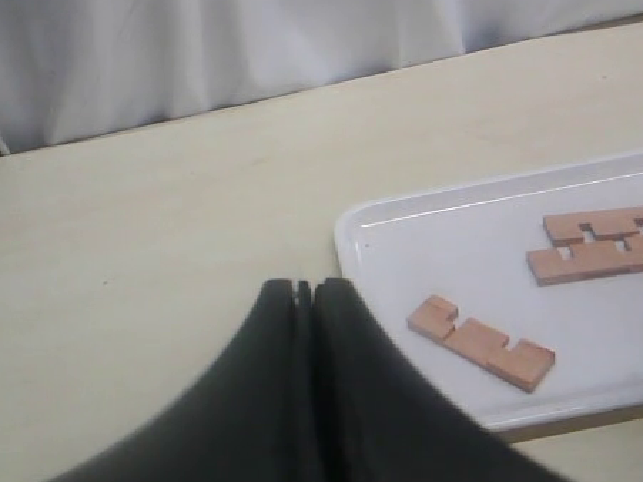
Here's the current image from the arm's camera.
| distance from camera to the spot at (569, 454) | 0.317m |
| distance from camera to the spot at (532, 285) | 0.406m |
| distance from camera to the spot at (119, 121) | 0.651m |
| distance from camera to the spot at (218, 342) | 0.423m |
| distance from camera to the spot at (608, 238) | 0.430m |
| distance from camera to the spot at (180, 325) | 0.416m |
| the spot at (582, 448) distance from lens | 0.318m |
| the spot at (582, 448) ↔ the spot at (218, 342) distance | 0.205m |
